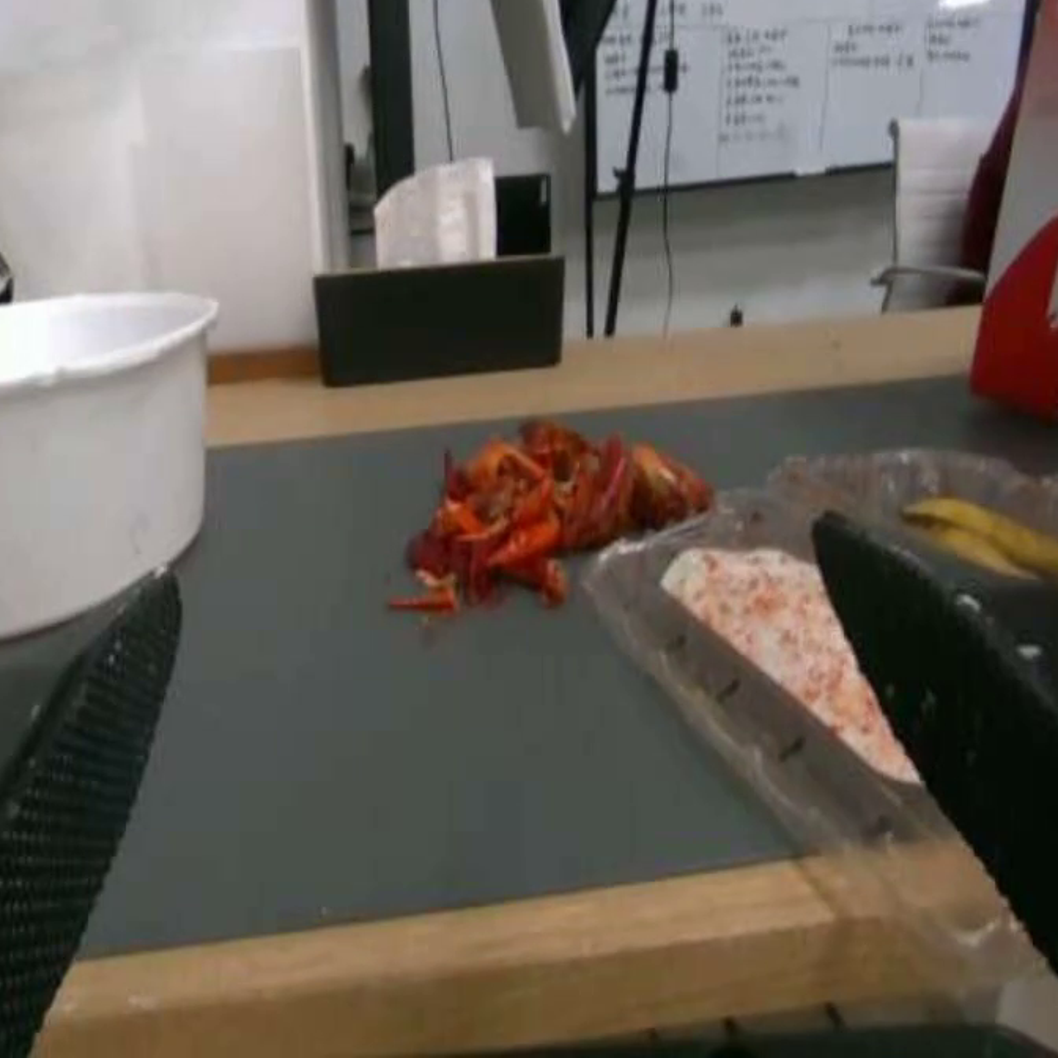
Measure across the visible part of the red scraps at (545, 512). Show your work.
Physical size ~ 13.3 cm
Edge pixels: (430, 522), (710, 498)
Apparent size = sqrt((710 - 430)**2 + (522 - 498)**2) = 281 px
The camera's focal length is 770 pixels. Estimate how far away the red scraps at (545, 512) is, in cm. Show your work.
Depth = focal length * physical size / apparent size = 770 * 13.3 / 281 = 36.4 cm
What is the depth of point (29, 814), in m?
0.080
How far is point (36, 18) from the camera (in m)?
0.700
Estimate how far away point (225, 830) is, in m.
0.211
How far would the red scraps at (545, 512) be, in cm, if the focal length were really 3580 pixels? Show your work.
Depth = focal length * physical size / apparent size = 3580 * 13.3 / 281 = 169.4 cm
